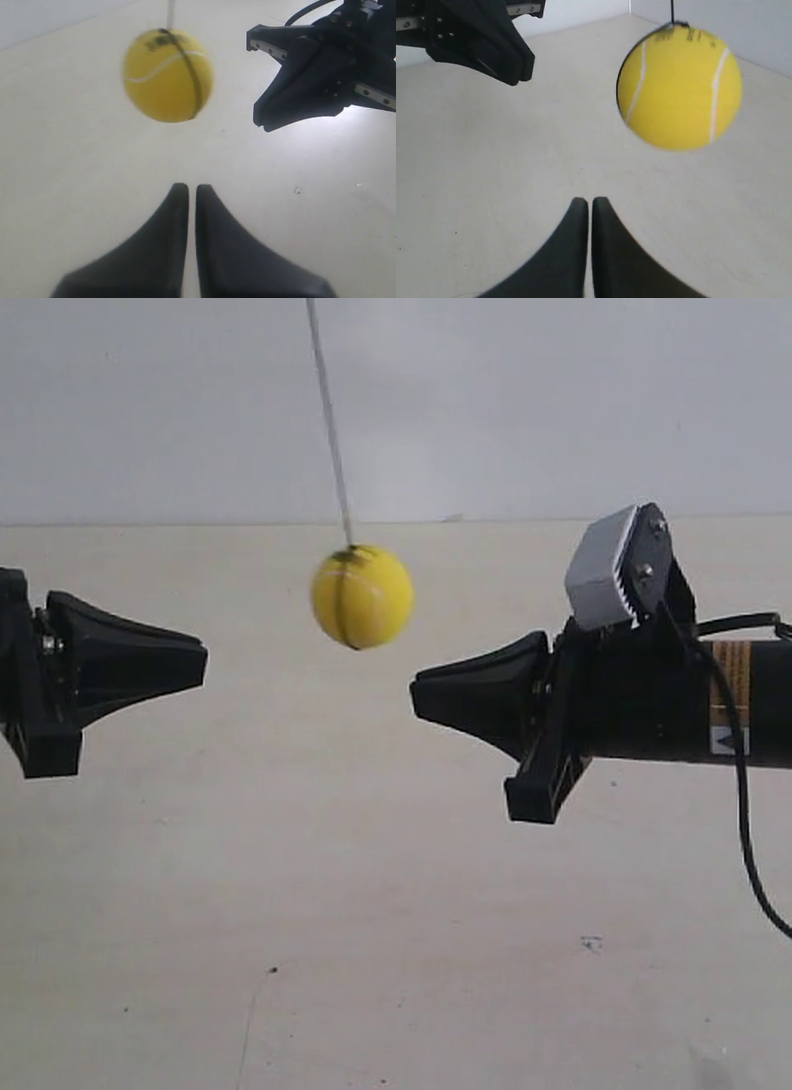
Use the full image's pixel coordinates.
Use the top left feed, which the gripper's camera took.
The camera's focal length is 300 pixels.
What's the difference between how far the spot at [209, 131] is and how far the spot at [224, 240] is from the camera? (Unit: inches) A rough figure will do. Just the number. Answer: 13
What's the difference between how far the spot at [98, 56] is and how far the spot at [29, 136] is from the camera? (Unit: inches) A rough figure will do. Just the number. Answer: 6
What's the depth of the spot at [19, 35] in this frame? (Unit: inches) A rough figure will do. Just the number. Answer: 21
Need depth of the spot at [312, 124] from the camera. (Unit: inches) A rough figure will do. Just the number. Answer: 18
Can you measure the spot at [98, 56] to the spot at [209, 131]? (Unit: inches) A rough figure will do. Just the number. Answer: 10
Would the spot at [64, 58] be more than 36in from the camera in this shot? Yes or no? Answer: No
What's the as-the-crow-flies distance from the spot at [64, 58] to the spot at [19, 35]? (Unit: inches) A rough figure will do. Just the number. Answer: 4
